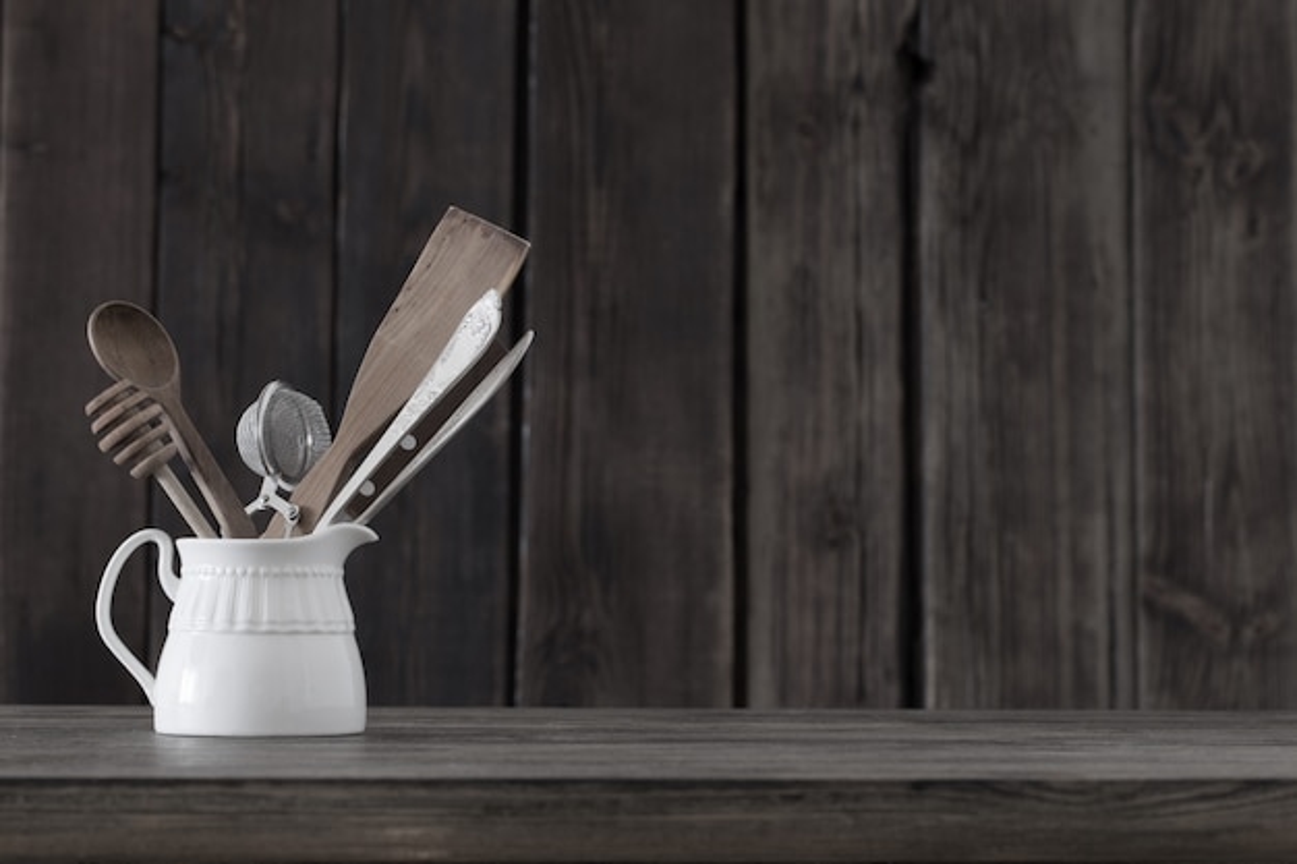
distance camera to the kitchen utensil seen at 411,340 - 156.7 centimeters
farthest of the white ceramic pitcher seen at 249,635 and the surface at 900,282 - The surface at 900,282
